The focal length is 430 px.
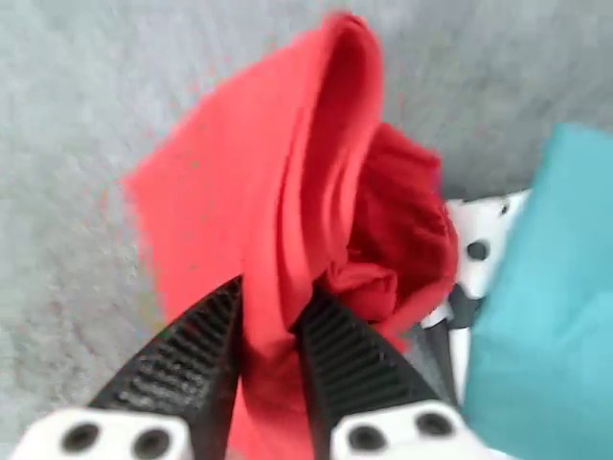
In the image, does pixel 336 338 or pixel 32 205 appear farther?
pixel 32 205

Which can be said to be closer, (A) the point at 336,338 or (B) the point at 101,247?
(A) the point at 336,338

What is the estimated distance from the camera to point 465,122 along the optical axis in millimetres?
215

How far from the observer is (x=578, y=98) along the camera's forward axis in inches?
8.07

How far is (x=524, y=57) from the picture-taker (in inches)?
8.25

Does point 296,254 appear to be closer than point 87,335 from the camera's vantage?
Yes

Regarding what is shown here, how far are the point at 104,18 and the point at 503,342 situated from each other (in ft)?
0.891

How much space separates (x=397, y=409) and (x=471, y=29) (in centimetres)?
19.8

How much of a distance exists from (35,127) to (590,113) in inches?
12.00

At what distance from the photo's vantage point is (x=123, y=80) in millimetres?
254

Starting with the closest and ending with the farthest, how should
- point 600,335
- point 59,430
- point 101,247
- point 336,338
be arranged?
point 59,430 < point 336,338 < point 600,335 < point 101,247

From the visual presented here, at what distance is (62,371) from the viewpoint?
0.875ft

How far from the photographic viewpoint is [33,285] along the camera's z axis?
271 millimetres

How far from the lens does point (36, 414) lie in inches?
10.67

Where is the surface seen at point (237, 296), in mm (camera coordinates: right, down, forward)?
(-18, 20, 121)

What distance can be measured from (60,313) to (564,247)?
272 mm

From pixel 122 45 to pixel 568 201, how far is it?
24.4 centimetres

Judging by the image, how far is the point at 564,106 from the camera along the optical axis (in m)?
0.206

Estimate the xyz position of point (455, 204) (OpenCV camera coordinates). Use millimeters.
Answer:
(71, -9, 199)

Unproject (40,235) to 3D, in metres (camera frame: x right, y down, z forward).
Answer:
(-0.160, 0.007, 0.269)

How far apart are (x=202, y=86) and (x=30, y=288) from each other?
16.5cm

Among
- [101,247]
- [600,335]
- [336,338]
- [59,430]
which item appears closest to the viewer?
[59,430]

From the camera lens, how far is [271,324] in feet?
0.376
